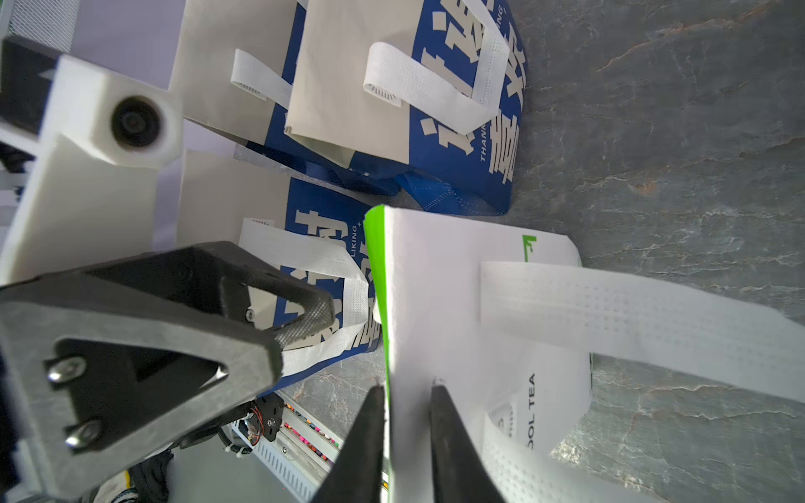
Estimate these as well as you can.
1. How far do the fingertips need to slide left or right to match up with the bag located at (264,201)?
left by 12.3 centimeters
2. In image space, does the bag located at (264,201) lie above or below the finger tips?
above
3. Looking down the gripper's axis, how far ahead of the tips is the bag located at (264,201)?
17.0 centimeters
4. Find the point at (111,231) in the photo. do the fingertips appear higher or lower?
lower
